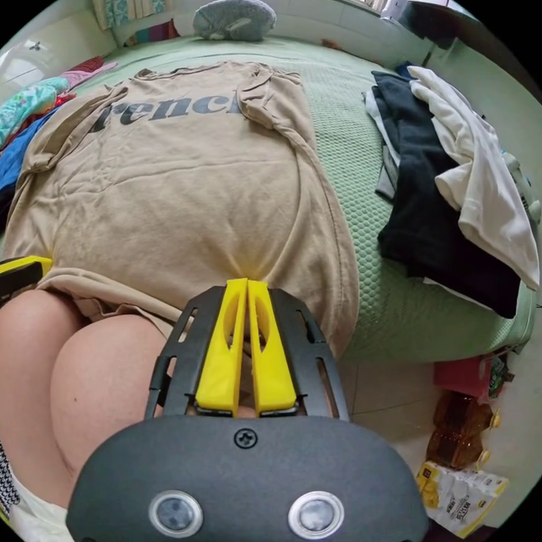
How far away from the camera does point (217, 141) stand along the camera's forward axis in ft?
0.643

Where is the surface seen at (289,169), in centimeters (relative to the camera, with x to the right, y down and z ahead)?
(2.0, -10.2, 18.4)

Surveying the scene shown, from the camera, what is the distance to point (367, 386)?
23.25 inches

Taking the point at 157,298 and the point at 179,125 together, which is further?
the point at 179,125

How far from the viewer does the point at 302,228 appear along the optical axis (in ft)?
0.547

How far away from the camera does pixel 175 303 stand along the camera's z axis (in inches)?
6.27

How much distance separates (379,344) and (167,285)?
0.729ft

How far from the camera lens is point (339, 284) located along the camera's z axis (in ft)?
0.539

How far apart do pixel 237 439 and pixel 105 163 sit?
30.1 centimetres

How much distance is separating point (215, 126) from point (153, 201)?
137mm

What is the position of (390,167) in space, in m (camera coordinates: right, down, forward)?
(0.145, -0.126, 0.195)

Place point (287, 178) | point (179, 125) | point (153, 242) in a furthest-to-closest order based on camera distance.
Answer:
point (179, 125)
point (287, 178)
point (153, 242)

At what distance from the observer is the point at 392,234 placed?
150mm

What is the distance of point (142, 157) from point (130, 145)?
0.154 feet

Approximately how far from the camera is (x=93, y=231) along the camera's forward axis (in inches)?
5.75

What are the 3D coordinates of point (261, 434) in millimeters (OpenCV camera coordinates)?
(-2, 44, 41)

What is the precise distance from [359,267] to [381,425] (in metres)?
0.781

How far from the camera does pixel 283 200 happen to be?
0.564ft

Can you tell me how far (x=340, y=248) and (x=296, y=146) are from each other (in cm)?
12.5

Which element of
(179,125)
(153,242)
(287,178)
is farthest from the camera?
(179,125)

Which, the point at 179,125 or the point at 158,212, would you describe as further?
the point at 179,125

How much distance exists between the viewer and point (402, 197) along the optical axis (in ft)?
0.473
